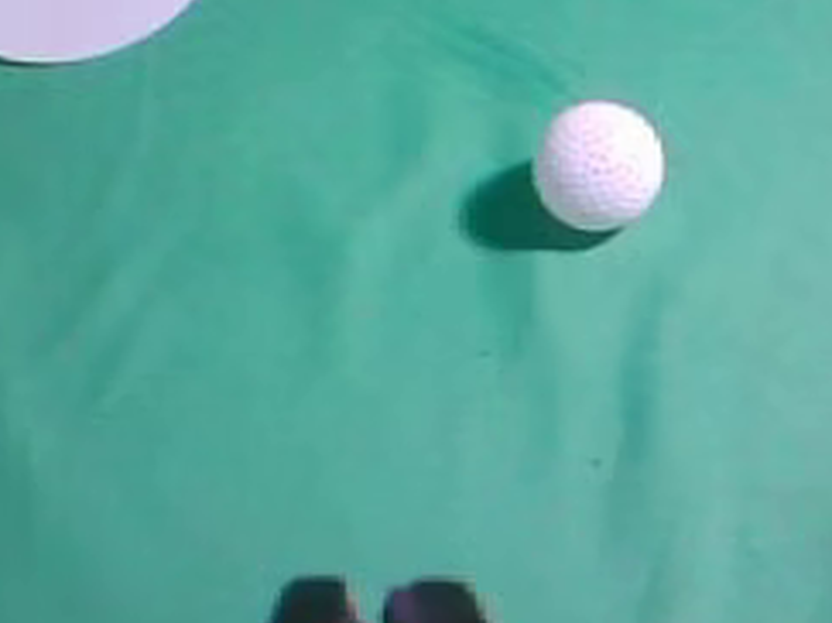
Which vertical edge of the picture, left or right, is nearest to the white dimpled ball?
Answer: Right.
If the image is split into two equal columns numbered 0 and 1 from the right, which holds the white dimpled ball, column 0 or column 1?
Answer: Column 0.
